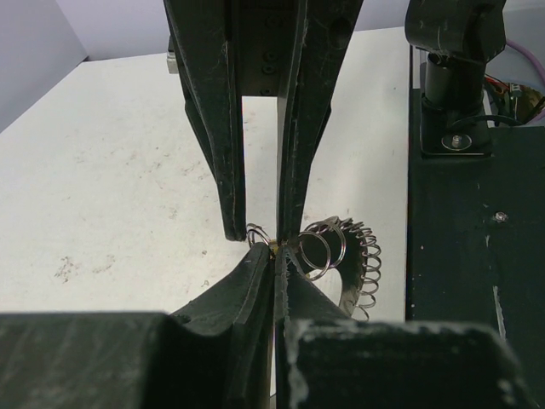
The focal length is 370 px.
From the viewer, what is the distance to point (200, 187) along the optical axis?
1.467 feet

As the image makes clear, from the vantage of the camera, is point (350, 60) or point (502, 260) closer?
point (502, 260)

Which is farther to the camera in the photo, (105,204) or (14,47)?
(14,47)

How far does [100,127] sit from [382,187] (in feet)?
1.548

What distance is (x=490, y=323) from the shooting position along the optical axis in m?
0.263

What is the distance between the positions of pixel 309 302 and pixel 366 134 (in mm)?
392

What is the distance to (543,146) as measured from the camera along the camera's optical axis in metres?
0.364

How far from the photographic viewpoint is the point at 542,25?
524 mm

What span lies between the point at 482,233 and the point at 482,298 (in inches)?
2.54

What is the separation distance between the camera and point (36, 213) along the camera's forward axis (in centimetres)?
48.9

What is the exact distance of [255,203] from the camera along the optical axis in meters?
0.407

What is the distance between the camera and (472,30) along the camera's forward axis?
1.091ft

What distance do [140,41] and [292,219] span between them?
2.769ft

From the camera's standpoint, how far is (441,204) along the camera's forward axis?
13.66 inches

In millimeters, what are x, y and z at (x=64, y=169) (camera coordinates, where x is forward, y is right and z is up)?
(548, -304, 50)

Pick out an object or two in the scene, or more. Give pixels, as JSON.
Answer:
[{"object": "keyring", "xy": [350, 256]}]

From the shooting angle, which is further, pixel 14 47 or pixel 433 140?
pixel 14 47

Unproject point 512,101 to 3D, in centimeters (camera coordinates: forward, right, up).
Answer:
(43.0, 28.9, 12.4)
